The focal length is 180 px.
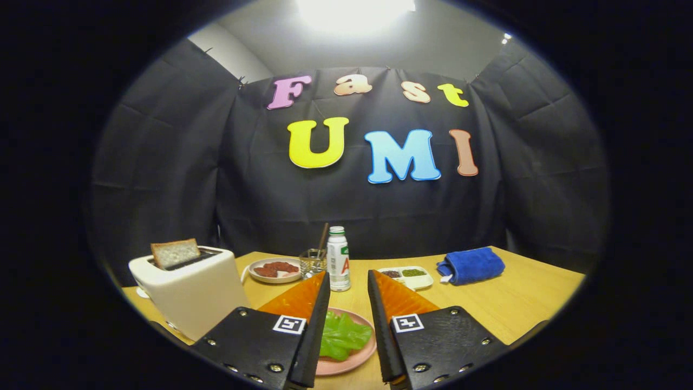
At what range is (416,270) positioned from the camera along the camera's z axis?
498mm

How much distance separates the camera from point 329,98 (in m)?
0.838

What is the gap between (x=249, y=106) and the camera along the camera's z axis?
0.834 meters

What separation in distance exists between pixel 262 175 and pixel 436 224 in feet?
2.909

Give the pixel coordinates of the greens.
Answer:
(342, 337)

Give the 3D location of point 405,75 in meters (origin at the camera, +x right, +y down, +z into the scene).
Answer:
(0.348, -0.936, 0.819)

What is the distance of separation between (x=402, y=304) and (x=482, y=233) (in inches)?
37.14

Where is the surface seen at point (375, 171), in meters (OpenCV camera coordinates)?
(0.109, -0.159, 0.785)

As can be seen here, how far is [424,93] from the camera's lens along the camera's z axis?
799 millimetres

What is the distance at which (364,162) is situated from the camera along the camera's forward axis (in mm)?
793

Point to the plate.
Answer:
(352, 364)

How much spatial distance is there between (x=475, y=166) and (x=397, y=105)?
1.839 feet

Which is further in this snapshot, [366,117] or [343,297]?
[366,117]

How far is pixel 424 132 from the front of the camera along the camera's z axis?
2.557 feet

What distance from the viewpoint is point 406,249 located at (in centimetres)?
76.2

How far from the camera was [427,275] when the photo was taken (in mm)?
445

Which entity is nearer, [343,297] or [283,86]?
[343,297]

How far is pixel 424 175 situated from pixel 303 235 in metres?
0.644

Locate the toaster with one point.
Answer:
(189, 296)
